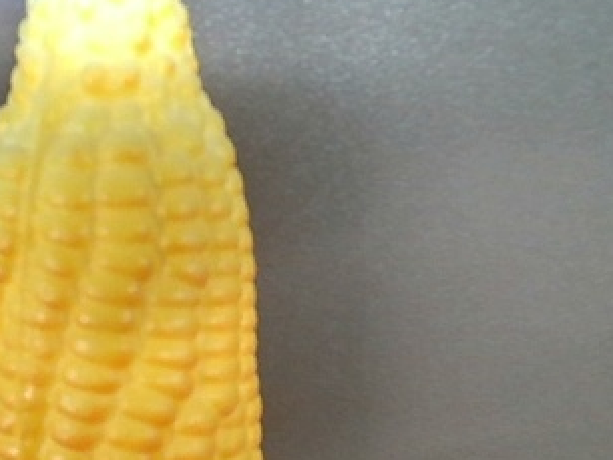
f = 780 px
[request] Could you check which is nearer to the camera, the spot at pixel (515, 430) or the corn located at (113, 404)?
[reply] the corn located at (113, 404)
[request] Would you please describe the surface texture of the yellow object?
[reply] It is covered in rows of rounded, bumpy kernels.
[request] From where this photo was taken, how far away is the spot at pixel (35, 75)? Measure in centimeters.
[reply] 10.1 cm
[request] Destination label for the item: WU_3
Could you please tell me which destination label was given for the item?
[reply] WU_3
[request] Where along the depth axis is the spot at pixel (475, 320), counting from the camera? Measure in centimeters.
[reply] 14.7 cm
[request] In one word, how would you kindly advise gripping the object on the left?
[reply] Gently
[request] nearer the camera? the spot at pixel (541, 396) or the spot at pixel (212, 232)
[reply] the spot at pixel (212, 232)
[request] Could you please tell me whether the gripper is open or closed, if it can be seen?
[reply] No gripper is visible
